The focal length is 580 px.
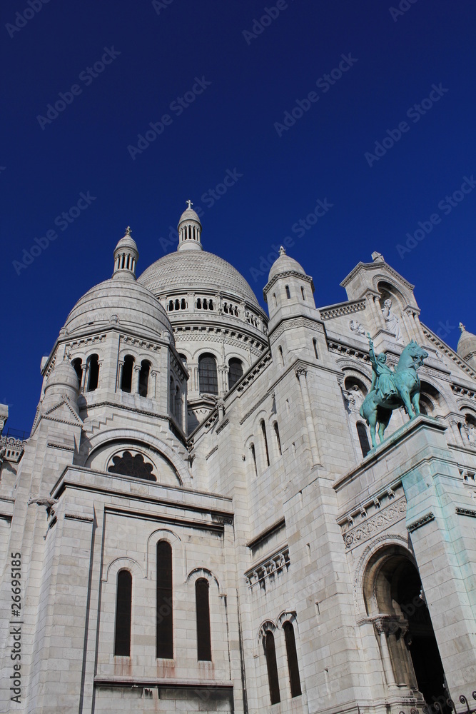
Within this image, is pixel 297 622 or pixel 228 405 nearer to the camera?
pixel 297 622

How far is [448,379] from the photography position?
30188 mm

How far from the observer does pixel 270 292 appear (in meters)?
28.8

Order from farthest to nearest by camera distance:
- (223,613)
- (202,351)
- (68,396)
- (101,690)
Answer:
(202,351)
(68,396)
(223,613)
(101,690)

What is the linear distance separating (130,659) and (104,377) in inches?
599

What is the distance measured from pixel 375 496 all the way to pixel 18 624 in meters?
12.9

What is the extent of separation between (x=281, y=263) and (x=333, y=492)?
12.8 meters

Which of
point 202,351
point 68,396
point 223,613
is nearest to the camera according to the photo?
point 223,613

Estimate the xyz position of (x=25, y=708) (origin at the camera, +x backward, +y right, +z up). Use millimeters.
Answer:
(-18469, -6739, -11138)

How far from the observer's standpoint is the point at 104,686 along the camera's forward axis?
18.7m

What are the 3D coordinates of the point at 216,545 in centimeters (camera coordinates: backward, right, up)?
(-2469, -91, -797)

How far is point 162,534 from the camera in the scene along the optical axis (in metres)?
23.4

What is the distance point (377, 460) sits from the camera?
19.3 m

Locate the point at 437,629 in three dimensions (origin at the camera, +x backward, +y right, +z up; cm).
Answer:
(-1510, 518, -705)

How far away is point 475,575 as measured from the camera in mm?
15047

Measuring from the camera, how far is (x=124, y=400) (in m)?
31.1

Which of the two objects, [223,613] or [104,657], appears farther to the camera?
[223,613]

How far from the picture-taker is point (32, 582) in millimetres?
21234

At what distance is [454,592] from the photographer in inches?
587

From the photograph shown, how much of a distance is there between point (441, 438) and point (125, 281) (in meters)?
25.3

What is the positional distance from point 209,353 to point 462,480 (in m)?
32.5

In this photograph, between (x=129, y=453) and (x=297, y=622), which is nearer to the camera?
(x=297, y=622)

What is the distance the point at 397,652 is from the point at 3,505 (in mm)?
15761
